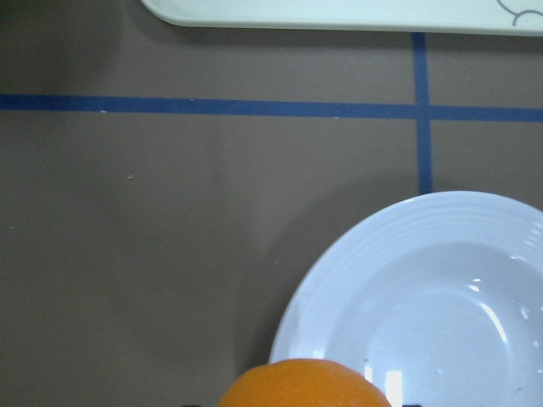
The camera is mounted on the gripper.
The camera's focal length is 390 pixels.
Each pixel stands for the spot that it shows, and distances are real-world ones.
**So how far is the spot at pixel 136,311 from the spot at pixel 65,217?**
0.070 m

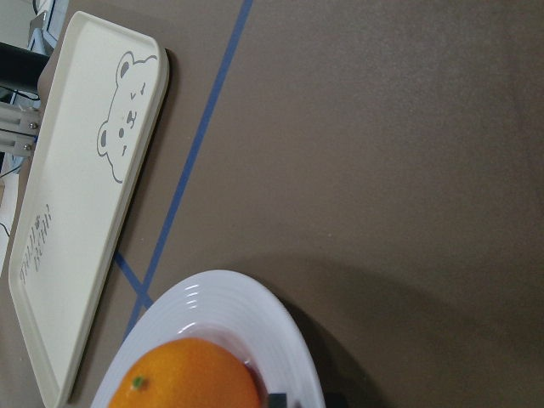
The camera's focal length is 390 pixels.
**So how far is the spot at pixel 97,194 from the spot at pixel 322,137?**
0.286 m

